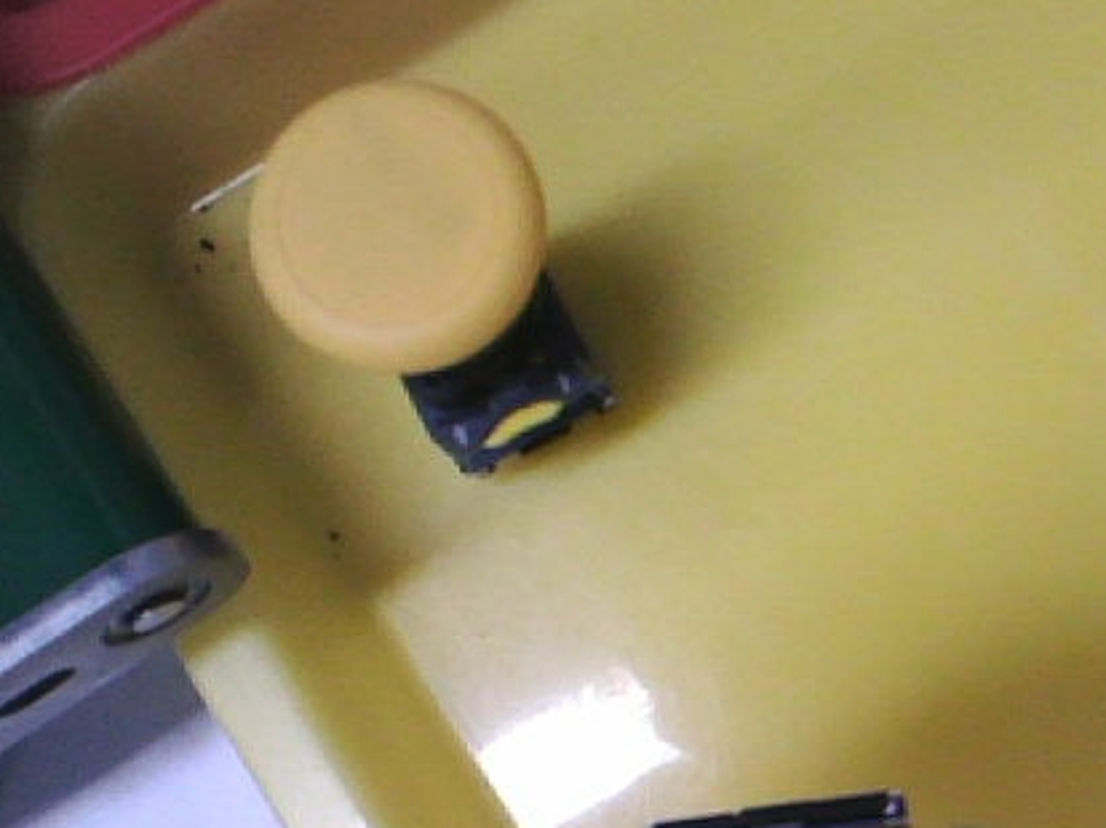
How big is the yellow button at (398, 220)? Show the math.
True size ≈ 3.9 cm
Endpoints: (398, 81), (398, 372)
Size in pixels = 372 - 81 = 291 px
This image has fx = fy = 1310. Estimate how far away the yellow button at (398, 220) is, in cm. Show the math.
Depth = focal length × true size / size in pixels = 1310 × 3.9 / 291 = 17.6 cm
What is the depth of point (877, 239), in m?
0.252
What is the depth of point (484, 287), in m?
0.174
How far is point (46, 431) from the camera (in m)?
0.181
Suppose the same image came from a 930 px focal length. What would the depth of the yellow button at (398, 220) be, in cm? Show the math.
Depth = focal length × true size / size in pixels = 930 × 3.9 / 291 = 12.5 cm
